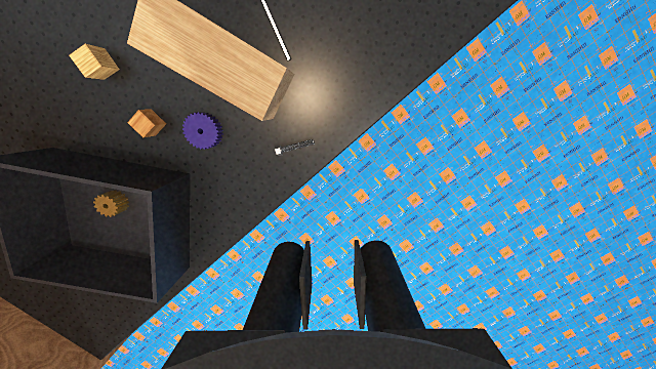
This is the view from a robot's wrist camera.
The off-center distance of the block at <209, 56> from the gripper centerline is 12.6 cm to the left.
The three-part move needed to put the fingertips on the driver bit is 6.4 cm to the left, 14.8 cm up and 23.1 cm forward.
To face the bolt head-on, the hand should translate 5.1 cm to the left and 1.2 cm up.
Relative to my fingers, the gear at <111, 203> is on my left.
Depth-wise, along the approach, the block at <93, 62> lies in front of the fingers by 21.5 cm.
